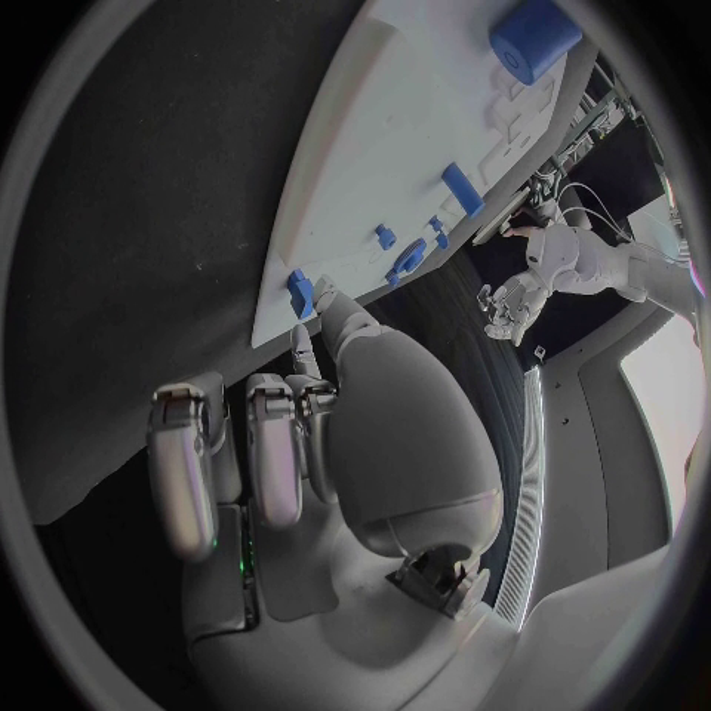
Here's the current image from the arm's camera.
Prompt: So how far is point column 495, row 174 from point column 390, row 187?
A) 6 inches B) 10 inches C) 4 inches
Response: B

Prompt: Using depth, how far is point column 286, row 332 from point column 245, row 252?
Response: 6 inches

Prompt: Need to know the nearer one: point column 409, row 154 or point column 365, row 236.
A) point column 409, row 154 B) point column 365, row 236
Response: A

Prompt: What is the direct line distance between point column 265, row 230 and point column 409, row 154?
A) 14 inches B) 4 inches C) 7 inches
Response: B

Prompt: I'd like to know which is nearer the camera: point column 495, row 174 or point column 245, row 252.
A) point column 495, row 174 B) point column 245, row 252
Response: B

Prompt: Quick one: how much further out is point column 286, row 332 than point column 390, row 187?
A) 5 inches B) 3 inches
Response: A

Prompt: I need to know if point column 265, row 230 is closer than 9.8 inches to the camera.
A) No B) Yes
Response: B

